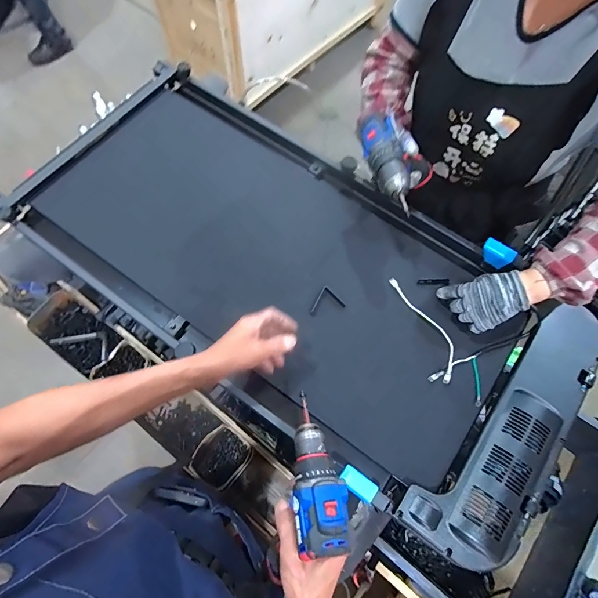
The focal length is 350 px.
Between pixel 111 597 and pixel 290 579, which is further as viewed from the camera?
pixel 290 579

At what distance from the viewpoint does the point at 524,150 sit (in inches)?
23.13

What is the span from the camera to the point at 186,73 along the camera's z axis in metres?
0.822

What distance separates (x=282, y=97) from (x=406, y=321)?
6.113 feet

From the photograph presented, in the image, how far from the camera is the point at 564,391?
21.97 inches

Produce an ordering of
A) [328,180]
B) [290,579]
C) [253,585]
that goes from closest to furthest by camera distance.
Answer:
[290,579] → [253,585] → [328,180]

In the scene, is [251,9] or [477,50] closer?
[477,50]

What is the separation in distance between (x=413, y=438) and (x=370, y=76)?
26.43 inches

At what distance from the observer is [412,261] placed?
26.00 inches

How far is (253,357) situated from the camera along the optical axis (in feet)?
1.515

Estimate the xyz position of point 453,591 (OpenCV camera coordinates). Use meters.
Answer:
(0.323, 0.611, 0.688)

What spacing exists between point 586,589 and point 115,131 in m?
1.230

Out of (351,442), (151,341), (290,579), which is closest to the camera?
(290,579)

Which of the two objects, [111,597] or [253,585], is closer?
[111,597]

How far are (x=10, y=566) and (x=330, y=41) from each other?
2593mm

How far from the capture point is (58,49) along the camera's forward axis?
2077mm

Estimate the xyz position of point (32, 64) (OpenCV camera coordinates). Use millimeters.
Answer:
(-1455, -1266, 2008)

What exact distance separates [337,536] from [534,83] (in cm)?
66.8

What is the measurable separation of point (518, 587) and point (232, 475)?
0.653m

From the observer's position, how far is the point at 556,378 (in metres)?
0.566

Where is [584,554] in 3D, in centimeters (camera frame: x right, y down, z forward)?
(52.8, 47.5, 61.9)

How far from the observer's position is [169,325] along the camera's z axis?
0.598m

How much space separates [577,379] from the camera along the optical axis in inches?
22.24
